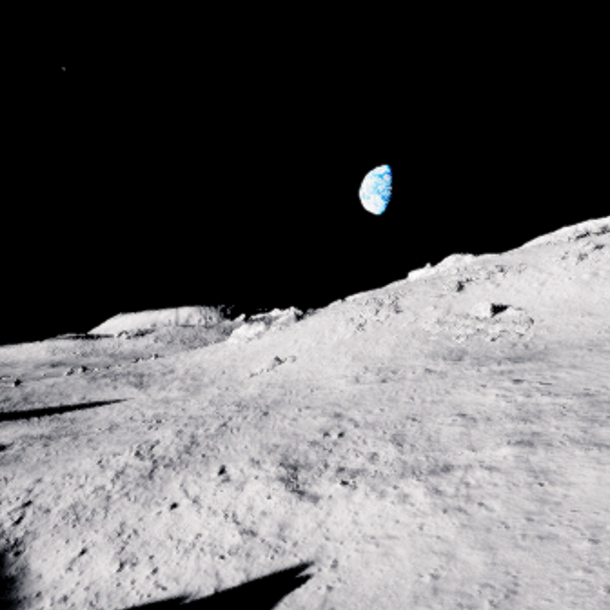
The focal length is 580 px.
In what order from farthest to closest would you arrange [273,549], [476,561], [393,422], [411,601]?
[393,422] → [273,549] → [476,561] → [411,601]

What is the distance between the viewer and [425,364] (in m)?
43.7

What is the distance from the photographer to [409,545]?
16.0 m

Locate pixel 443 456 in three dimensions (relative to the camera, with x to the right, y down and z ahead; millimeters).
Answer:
(5469, 5949, 22527)

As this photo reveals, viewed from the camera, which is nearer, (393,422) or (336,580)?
(336,580)

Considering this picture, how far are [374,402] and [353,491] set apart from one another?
42.3 feet

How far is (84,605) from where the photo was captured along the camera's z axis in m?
17.8

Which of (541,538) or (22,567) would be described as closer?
(541,538)

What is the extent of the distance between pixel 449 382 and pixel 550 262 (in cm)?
2889

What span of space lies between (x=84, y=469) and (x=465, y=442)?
2179 cm

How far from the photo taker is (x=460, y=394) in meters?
31.2

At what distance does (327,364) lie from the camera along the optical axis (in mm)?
53209

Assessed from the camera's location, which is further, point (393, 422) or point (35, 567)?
point (393, 422)

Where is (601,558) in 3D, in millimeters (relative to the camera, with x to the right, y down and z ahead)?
(6231, 5317, 11980)

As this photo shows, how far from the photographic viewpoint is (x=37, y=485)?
31.9 m

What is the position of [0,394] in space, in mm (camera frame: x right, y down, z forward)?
(-35342, 10638, 70145)

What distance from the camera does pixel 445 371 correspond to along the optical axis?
39.2m

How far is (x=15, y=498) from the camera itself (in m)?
30.3

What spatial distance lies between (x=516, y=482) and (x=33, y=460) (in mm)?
31313

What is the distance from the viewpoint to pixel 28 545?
24.1 m

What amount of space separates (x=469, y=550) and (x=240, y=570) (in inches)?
283

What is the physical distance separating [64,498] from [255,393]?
21803 mm

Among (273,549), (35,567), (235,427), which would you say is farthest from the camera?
(235,427)
